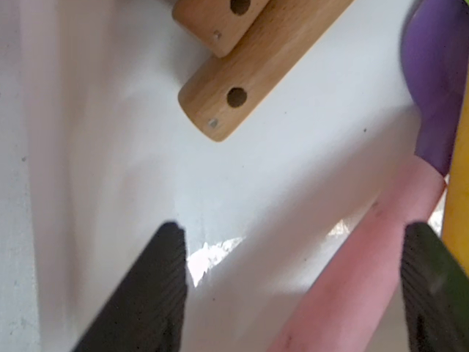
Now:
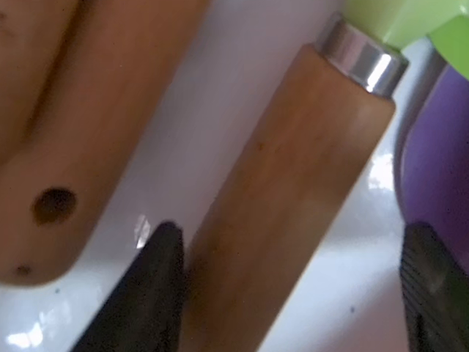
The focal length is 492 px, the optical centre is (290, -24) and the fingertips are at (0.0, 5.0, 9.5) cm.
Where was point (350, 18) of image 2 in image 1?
out of view
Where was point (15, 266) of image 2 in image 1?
[214, 31]
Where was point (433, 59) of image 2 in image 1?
out of view
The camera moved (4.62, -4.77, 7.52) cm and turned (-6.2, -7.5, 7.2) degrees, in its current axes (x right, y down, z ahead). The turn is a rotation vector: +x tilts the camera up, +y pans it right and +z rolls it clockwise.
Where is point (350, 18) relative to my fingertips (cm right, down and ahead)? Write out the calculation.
Same point in image 1: out of view, so can't triangulate
Estimated depth ≈ 9.2 cm
Right of the camera = (x - centre x) * depth / focal length = (350 - 290) * 9.2 / 492 = 1.1 cm
Down from the camera = (y - centre y) * depth / focal length = (18 - (-24)) * 9.2 / 492 = 0.8 cm
From the fingertips = (right, down, depth) - fingertips = (1.1, 0.8, 9.2) - (0.0, 5.0, 9.5) = (1.1, -4.2, -0.3) cm
Would the fingertips close on that exact spot? no
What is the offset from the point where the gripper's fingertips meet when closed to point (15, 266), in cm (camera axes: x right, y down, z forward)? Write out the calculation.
Same point in image 1: (214, 31)
Lens distortion: small
Corrected for the turn = (214, 31) rotated by (6.2, 7.5, -7.2) degrees = (283, -18)
Disparity in y = -18 - 266 = -284 px
Pixels from centre = -18 - (-24) = 6 px
Depth = (focal length * move down - pixels from centre * move ahead) / disparity = (492 * (-4.77) - 6 * 7.52) / (-284) = (-2346.84 - 45.12) / (-284) = -2391.96 / (-284) = 8.4 cm
Right of the camera ≈ -4.7 cm
Down from the camera ≈ 4.7 cm
From the fingertips = (right, down, depth) - fingertips = (-4.7, 4.7, 8.4) - (0.0, 5.0, 9.5) = (-4.7, -0.3, -1.1) cm
Would the fingertips close on that exact spot? maybe
